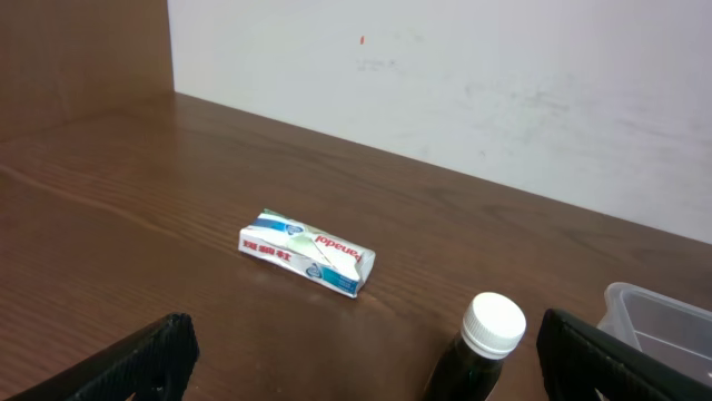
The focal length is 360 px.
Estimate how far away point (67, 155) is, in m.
0.449
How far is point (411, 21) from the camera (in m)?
0.516
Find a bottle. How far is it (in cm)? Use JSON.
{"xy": [468, 368], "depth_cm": 19.1}
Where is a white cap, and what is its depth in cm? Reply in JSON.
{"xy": [493, 321], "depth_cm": 18.3}
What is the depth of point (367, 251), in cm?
34.4
